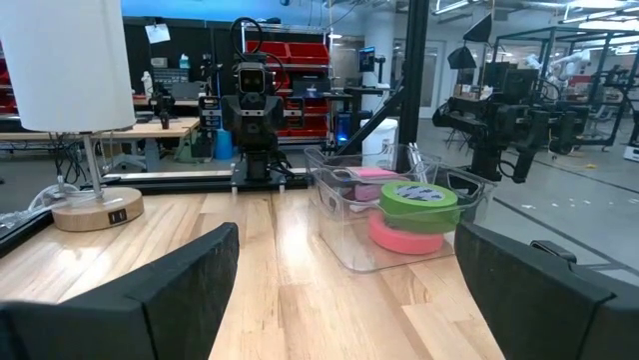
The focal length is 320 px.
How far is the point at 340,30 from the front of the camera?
4821 millimetres

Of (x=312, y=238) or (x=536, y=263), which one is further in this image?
(x=312, y=238)

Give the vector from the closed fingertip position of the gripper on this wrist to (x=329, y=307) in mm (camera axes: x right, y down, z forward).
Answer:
(-1, 125, 266)

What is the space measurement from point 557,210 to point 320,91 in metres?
3.200

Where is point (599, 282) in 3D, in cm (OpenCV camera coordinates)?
(5.7, 2.0, 6.6)

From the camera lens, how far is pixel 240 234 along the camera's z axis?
545 mm

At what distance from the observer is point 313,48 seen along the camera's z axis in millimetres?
4689

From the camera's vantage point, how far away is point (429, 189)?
0.564 m

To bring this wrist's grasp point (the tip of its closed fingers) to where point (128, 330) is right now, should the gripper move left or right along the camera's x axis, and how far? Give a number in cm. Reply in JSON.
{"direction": "left", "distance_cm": 4.2}

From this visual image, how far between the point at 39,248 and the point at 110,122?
0.721 ft

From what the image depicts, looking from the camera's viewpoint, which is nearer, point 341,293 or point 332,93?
point 341,293

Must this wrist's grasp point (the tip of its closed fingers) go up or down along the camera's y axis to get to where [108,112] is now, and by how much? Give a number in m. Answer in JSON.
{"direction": "up", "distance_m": 0.134}

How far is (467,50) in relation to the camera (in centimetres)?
479.3

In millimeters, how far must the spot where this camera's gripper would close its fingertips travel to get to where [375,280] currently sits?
344

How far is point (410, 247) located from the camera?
1.628 ft

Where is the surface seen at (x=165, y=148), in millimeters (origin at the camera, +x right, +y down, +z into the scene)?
(-1433, -317, 2942)

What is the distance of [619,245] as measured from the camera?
2.258m

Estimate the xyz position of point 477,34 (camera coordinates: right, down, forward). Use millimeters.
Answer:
(2299, -2194, 4735)

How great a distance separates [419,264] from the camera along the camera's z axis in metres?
0.467

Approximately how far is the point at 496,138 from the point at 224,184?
69.7cm

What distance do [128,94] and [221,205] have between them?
26.1 centimetres

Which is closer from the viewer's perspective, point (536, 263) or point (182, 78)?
point (536, 263)

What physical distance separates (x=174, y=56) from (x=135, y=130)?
119.25 inches

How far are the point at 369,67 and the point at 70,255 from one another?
15.131 feet

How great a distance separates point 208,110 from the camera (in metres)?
0.580

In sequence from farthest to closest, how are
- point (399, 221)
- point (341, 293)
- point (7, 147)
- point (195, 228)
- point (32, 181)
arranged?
point (7, 147), point (32, 181), point (195, 228), point (399, 221), point (341, 293)

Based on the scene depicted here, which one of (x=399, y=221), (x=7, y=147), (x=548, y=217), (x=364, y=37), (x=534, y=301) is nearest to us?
(x=534, y=301)
